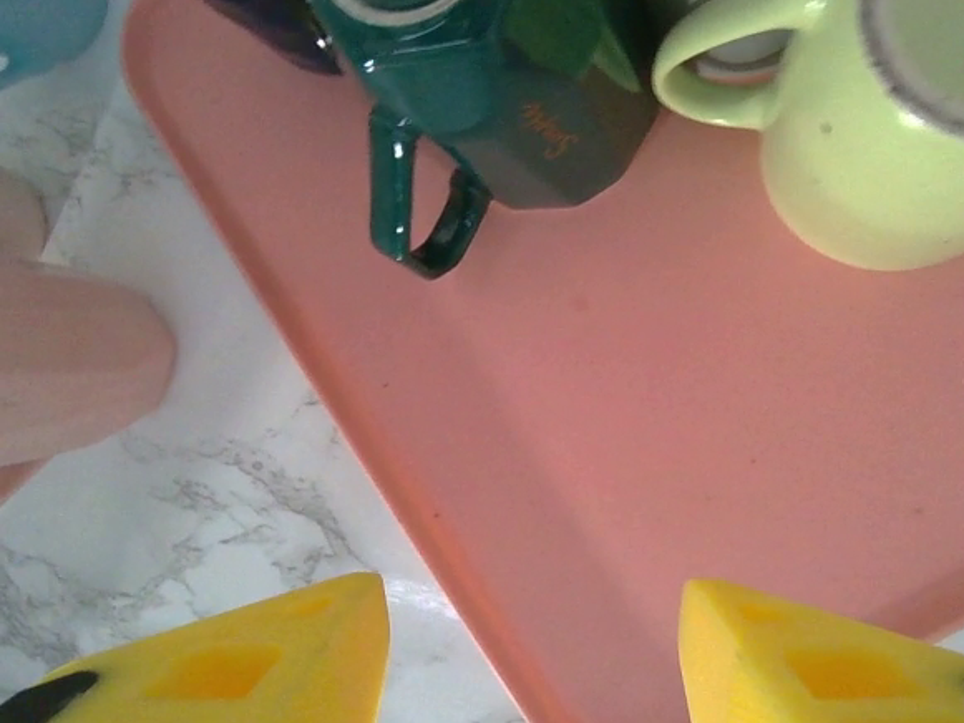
If a wiper moved rightward across the whole photo, which would it pass later, the dark green faceted mug at pixel (498, 68) or the light green mug at pixel (898, 153)? -> the light green mug
From which side of the photo should a sideways-moving cover start so that the light green mug at pixel (898, 153) stays visible longer than the dark green faceted mug at pixel (498, 68), right or left? -> left
